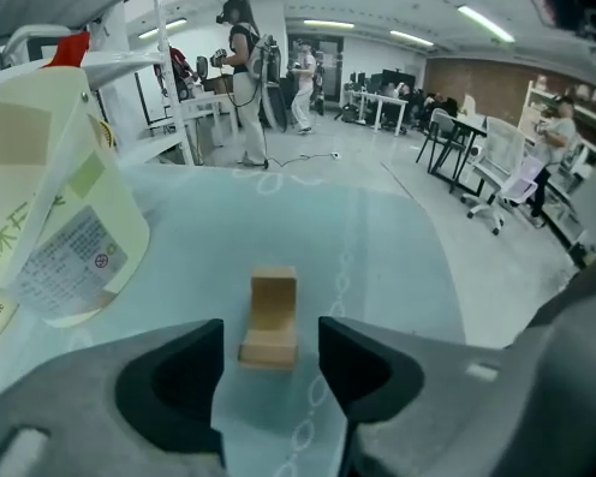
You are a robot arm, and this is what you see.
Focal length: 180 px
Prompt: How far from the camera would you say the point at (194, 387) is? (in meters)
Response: Approx. 0.057 m

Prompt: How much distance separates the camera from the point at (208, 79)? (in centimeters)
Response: Approx. 136.8 cm

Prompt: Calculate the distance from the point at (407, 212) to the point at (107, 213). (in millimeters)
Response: Approx. 326 mm

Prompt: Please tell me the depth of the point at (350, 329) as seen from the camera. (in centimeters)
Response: Approx. 7.6 cm

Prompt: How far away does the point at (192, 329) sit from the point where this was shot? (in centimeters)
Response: Approx. 6.9 cm

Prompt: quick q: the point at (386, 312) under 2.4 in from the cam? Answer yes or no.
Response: No

